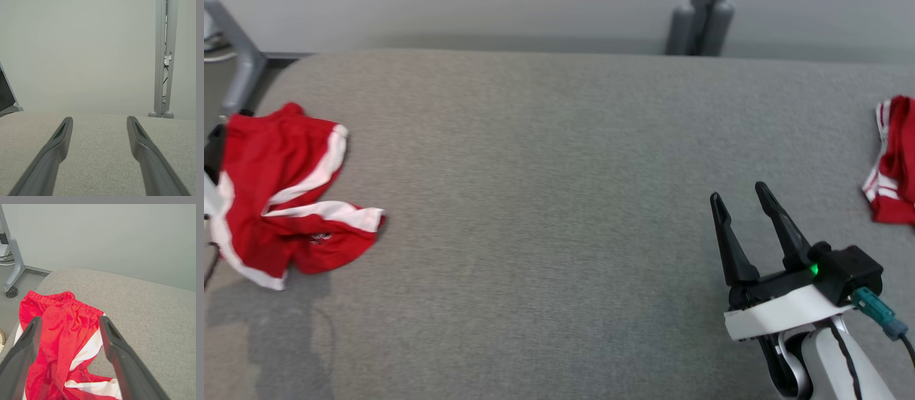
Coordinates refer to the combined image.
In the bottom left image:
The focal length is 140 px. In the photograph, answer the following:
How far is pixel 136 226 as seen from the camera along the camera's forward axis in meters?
0.55

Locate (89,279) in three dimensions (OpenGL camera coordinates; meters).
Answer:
(-0.023, 0.062, -0.390)

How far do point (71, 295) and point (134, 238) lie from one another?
419 millimetres

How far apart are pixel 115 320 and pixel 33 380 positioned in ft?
0.61

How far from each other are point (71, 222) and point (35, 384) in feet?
1.88

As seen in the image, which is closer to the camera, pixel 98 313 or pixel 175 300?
pixel 98 313

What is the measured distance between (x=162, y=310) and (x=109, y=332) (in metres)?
0.29

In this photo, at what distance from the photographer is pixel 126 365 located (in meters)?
0.07

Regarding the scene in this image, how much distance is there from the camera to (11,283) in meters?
0.70

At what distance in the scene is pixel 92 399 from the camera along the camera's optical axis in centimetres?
17.2

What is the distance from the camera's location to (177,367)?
26.2 centimetres

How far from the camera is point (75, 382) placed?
7.19 inches

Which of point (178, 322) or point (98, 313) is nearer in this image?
point (98, 313)

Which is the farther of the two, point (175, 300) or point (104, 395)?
point (175, 300)

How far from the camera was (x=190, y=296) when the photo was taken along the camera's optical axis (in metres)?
0.40

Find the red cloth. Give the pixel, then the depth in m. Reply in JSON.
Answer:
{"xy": [63, 338], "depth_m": 0.211}

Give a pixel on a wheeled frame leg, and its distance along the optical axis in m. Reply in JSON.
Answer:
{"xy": [15, 271], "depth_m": 0.737}

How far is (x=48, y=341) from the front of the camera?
213 mm

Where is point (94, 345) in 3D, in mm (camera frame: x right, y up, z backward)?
(-5, -75, -247)
